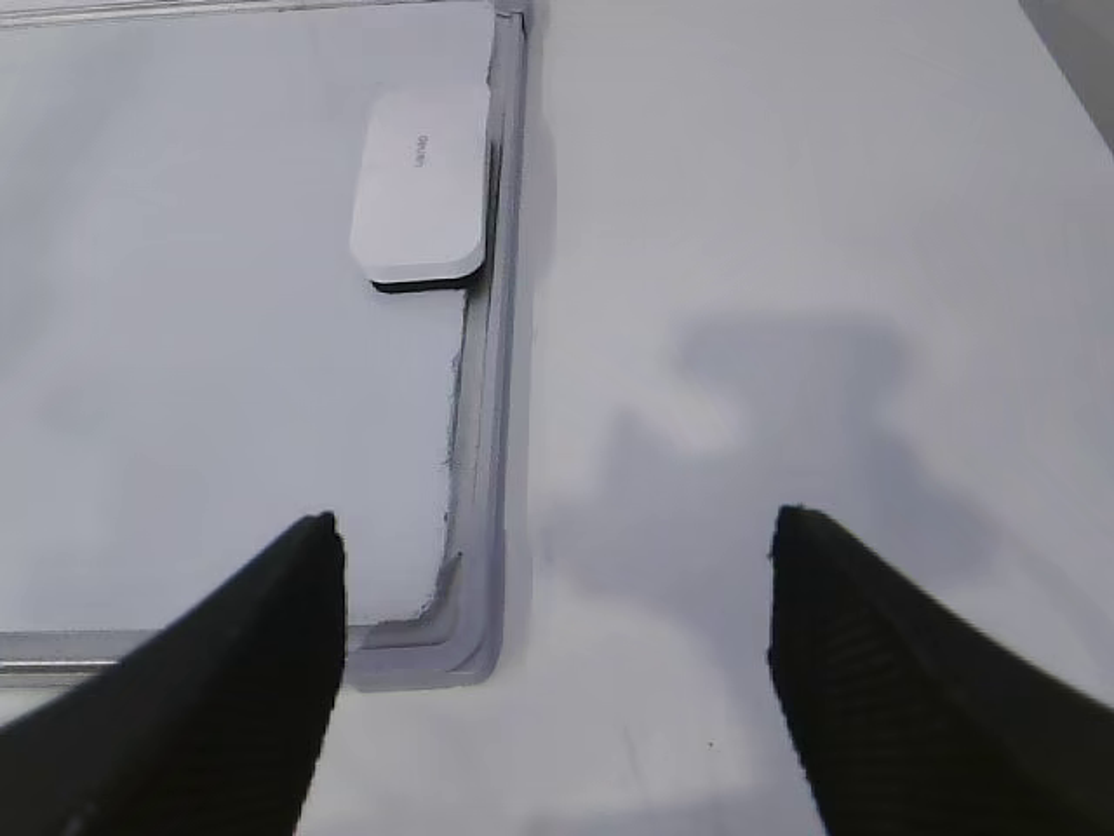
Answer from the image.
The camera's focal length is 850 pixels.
Q: What's the z-distance of the white eraser from the camera? Tell me briefly.
A: 39.2cm.
Q: how wide the white eraser is? Answer in a sentence.
A: I'd say 6.2cm.
